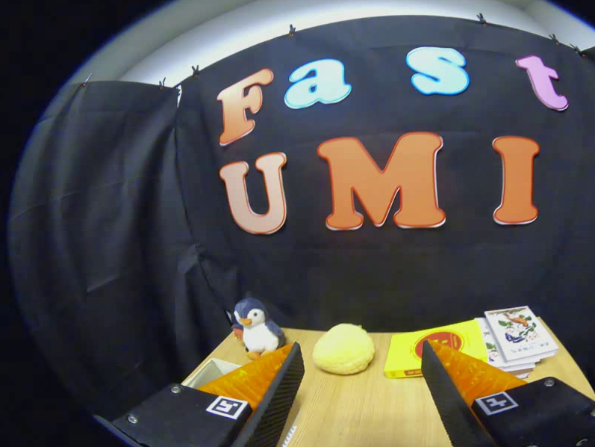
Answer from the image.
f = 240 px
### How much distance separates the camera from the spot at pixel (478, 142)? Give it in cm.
51.2

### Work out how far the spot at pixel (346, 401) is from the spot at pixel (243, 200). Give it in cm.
81.9

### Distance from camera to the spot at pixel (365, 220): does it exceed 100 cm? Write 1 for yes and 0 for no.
0

